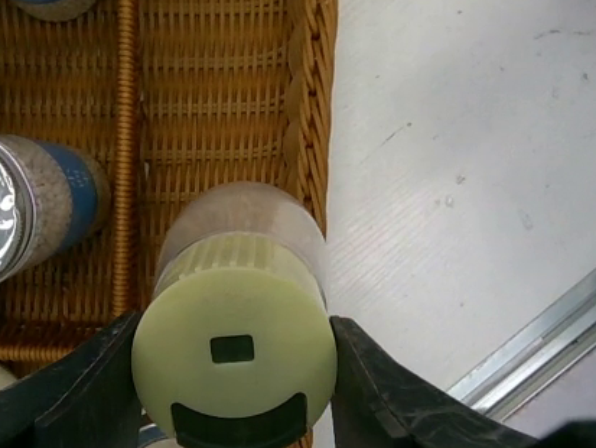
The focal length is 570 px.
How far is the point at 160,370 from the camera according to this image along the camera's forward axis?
0.119m

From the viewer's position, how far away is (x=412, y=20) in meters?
0.355

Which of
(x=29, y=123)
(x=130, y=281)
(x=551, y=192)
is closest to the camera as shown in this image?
(x=130, y=281)

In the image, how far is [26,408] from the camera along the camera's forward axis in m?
0.081

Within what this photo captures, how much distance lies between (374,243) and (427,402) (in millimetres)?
280

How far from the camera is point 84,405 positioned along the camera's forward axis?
8.3 centimetres

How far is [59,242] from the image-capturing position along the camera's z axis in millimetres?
243

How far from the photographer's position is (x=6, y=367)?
32.4 cm

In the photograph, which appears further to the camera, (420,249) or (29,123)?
(420,249)

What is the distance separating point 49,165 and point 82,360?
6.04 inches

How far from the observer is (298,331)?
122 mm

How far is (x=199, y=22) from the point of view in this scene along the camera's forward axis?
0.331 m

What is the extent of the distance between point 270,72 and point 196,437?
10.01 inches

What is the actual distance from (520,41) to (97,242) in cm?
28.7

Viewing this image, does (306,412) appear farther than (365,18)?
No

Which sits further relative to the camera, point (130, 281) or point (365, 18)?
point (365, 18)

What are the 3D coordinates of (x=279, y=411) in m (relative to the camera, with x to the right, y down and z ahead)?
(-0.004, 0.042, 0.125)

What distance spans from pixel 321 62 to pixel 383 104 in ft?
0.261

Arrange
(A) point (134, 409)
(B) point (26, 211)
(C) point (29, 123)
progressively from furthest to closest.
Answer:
(C) point (29, 123) > (B) point (26, 211) > (A) point (134, 409)

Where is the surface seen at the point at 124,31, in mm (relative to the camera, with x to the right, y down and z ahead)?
(-84, -93, 276)

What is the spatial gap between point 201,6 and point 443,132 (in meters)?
0.164

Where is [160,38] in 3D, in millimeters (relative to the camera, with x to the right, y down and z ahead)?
(-79, -107, 329)

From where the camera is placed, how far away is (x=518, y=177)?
0.373 meters
